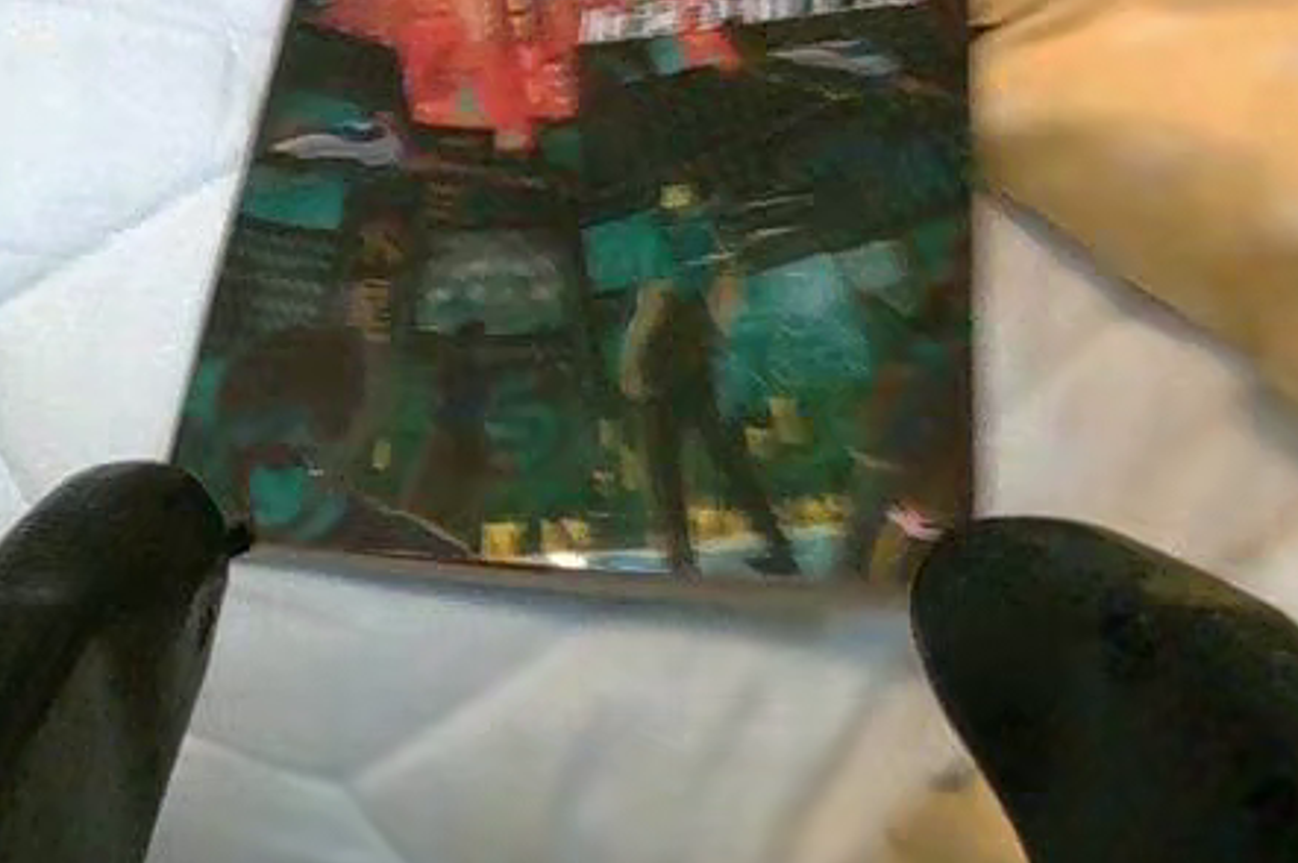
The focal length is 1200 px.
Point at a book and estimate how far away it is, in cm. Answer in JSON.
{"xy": [591, 280], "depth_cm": 21.7}
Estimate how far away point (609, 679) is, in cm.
21.8
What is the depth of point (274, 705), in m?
0.234
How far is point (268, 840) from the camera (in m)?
0.247
